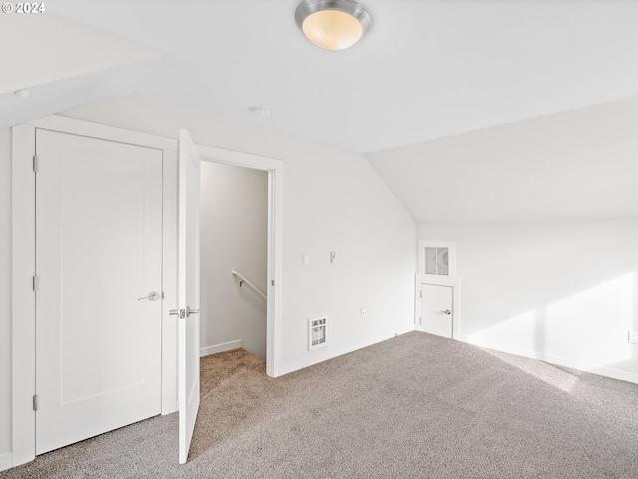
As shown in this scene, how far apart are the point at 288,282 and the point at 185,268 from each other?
139 cm

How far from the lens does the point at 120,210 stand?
7.70ft

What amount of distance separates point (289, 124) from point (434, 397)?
2684mm

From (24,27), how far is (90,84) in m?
0.37

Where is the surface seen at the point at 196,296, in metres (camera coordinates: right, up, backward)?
(-0.89, -0.42, -2.47)

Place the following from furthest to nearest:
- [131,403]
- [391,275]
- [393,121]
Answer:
[391,275]
[393,121]
[131,403]

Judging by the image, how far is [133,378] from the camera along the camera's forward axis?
242 cm

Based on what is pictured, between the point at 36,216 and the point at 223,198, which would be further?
the point at 223,198

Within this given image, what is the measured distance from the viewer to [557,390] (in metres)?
3.01

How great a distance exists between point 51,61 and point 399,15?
155 centimetres

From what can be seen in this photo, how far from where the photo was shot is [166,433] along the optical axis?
7.61 feet

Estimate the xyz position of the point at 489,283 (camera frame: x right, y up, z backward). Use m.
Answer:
(2.11, -0.55, -4.18)

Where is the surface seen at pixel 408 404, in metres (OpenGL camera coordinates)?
(0.72, -1.34, -2.75)

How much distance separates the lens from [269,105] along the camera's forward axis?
2.61m

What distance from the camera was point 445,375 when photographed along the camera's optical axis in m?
3.32

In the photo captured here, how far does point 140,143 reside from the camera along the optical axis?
241 cm

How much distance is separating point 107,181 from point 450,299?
4065 millimetres

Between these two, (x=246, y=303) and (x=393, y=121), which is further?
(x=246, y=303)

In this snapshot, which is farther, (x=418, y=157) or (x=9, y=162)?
(x=418, y=157)

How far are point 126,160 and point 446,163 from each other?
3008 mm

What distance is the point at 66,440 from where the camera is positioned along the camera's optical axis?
2.16 metres

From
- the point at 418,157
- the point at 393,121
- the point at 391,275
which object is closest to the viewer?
the point at 393,121

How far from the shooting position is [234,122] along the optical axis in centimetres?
293
